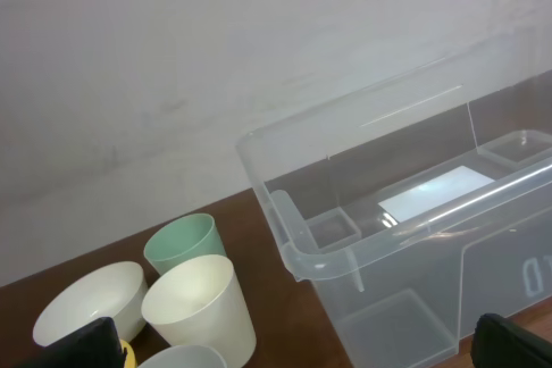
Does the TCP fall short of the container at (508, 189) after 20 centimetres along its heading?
Nope
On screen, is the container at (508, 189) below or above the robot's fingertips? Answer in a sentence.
The container at (508, 189) appears above the robot's fingertips in the picture.
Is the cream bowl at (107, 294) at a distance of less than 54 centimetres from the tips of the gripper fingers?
Yep
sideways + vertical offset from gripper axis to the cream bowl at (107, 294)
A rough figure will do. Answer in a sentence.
The gripper should go 23 centimetres to the left and 22 centimetres down.
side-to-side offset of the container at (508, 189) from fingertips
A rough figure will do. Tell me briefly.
From here, 11 centimetres to the right.
